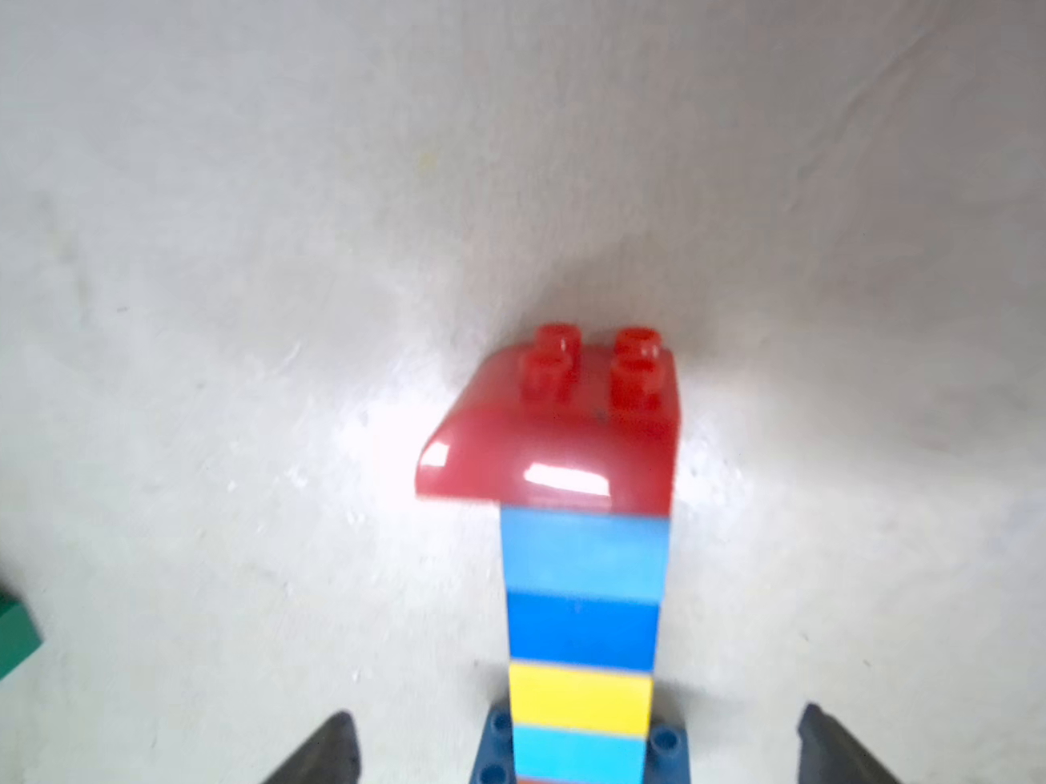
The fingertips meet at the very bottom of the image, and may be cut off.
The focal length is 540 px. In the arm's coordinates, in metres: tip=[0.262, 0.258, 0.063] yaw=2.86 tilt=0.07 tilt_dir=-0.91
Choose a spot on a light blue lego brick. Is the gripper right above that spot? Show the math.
Light blue lego brick: at (567, 556)
Going straight down, the gripper lands at: (592, 658)
Offset right in the image ≈ -0.005 m
Offset up in the image ≈ 0.025 m
Image right, in the arm's axes = (cos(yaw), sin(yaw)) = (cos(2.86), sin(2.86)) = (-0.961, 0.278)
Image up, in the arm's axes = (-sin(yaw), cos(yaw)) = (-0.278, -0.961)
Move = offset right * image right + offset up * image up = -0.005 * (-0.961, 0.278) + 0.025 * (-0.278, -0.961) = (-0.002, -0.025) m
Target = tip + move = (0.262, 0.258) + (-0.002, -0.025) = (0.260, 0.233) m
Distance to move = sqrt((-0.002)^2 + (-0.025)^2) = 0.025 m
Lined up (within 0.02 m)? 0.025 >= 0.02, so no
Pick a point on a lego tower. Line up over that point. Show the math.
Lego tower: at (556, 436)
Going straight down, the gripper lands at: (592, 658)
Offset right in the image ≈ -0.007 m
Offset up in the image ≈ 0.049 m
Image right, in the arm's axes = (cos(yaw), sin(yaw)) = (cos(2.86), sin(2.86)) = (-0.961, 0.278)
Image up, in the arm's axes = (-sin(yaw), cos(yaw)) = (-0.278, -0.961)
Move = offset right * image right + offset up * image up = -0.007 * (-0.961, 0.278) + 0.049 * (-0.278, -0.961) = (-0.007, -0.049) m
Target = tip + move = (0.262, 0.258) + (-0.007, -0.049) = (0.255, 0.209) m
Distance to move = sqrt((-0.007)^2 + (-0.049)^2) = 0.049 m
Lined up before the move (within 0.02 m)? 0.049 >= 0.02, so no
